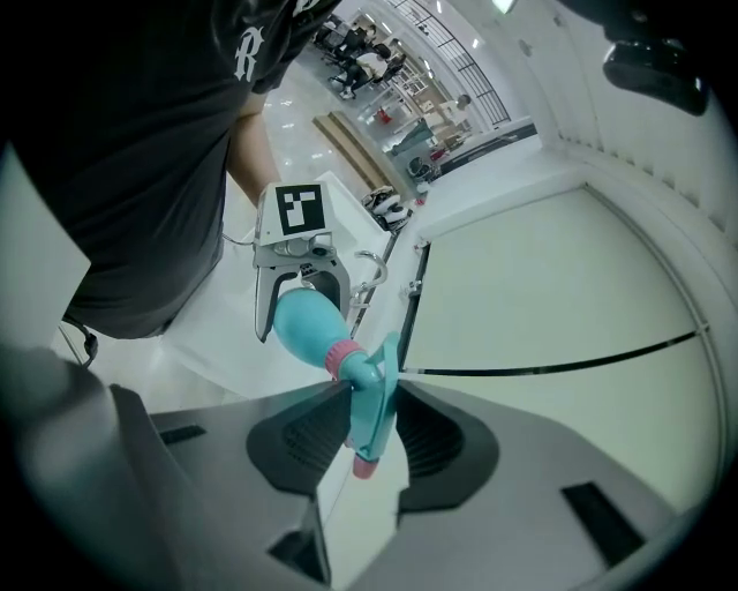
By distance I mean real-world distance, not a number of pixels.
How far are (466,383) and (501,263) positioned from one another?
1027 mm

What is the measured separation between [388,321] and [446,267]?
850 mm

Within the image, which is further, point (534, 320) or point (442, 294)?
point (442, 294)

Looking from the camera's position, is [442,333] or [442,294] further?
[442,294]

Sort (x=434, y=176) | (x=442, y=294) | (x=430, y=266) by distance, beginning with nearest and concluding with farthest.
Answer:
(x=442, y=294), (x=430, y=266), (x=434, y=176)

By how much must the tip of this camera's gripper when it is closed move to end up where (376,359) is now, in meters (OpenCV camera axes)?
(0.009, -0.011, 0.003)

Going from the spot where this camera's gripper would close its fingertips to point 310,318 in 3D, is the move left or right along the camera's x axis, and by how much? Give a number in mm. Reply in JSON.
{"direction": "left", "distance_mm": 58}

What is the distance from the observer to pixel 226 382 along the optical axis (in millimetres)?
402

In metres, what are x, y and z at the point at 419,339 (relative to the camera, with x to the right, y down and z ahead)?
(0.376, 0.366, 1.389)

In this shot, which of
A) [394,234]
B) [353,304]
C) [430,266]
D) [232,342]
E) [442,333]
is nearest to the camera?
[232,342]

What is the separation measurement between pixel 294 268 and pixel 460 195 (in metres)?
2.799

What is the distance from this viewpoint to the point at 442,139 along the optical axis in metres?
4.052

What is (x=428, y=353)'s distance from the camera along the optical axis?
48.92 inches

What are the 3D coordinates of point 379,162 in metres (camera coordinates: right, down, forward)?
(0.104, -2.268, 2.522)

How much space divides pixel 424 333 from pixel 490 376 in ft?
2.062

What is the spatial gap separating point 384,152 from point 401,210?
148.7cm

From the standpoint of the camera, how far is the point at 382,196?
7.154ft

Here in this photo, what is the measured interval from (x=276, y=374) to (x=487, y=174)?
335.7 centimetres

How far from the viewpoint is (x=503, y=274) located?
1.197 m

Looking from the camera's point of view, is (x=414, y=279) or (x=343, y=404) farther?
(x=414, y=279)

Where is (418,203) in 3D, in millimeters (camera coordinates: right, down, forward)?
(782, -1629, 2815)

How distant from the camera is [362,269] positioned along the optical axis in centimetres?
84.8

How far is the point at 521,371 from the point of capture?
29.03 inches

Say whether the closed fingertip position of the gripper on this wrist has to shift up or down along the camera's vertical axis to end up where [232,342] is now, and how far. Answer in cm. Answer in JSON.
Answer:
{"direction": "down", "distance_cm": 9.5}

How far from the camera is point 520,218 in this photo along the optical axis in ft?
4.551

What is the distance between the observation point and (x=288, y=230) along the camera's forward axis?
172 millimetres

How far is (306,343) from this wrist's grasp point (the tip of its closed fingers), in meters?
0.081
